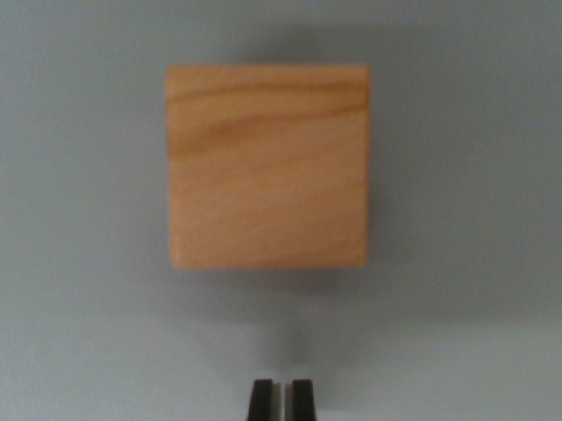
Looking at this photo, what's the depth of the spot at (147, 38)? Answer in millimeters. Answer in JSON.
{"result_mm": 154}

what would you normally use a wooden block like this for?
building or stacking

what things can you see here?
a wooden block, a grey surface and dark gripper tips

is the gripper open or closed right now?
nearly closed, with a small gap

need distance the plain pale-grey desk at pixel (79, 263) to the spot at (90, 107)
Answer in millimeters. Answer in JSON.
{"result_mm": 45}

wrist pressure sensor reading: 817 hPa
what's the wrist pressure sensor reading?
817 hPa

Let me know whether the spot at (493, 263) is farther from the camera than 100 mm. Answer in JSON.
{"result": true}

